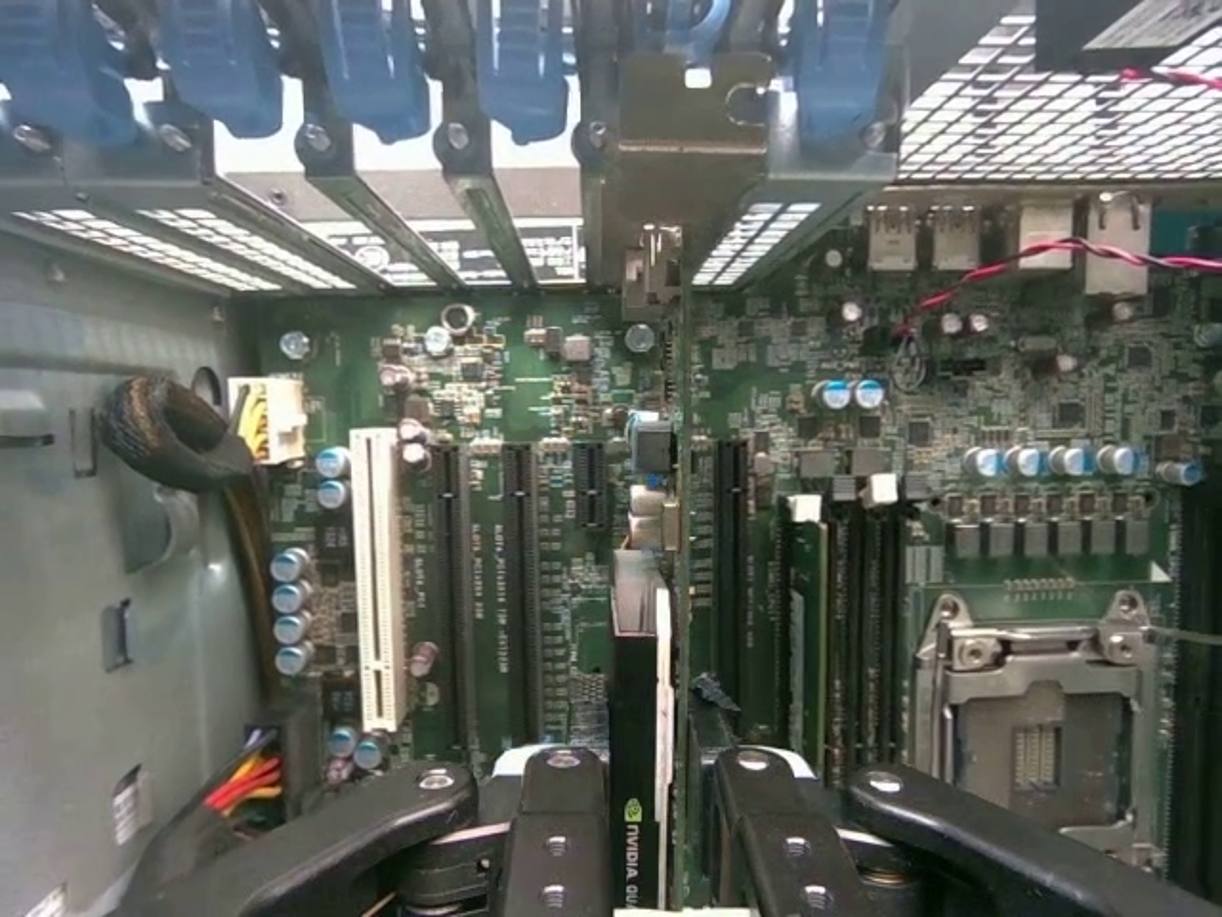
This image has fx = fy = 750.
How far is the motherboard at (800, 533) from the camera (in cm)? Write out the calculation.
True span: about 27.3 cm
Opposite edges: (274, 513), (1176, 548)
Apparent span = sqrt((1176 - 274)^2 + (548 - 513)^2) = 903 px
Distance from the camera = focal length * true span / apparent span = 750 * 27.3 / 903 = 22.7 cm
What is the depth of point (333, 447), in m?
0.216
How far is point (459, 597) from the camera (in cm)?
22.3
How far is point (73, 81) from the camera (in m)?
0.096
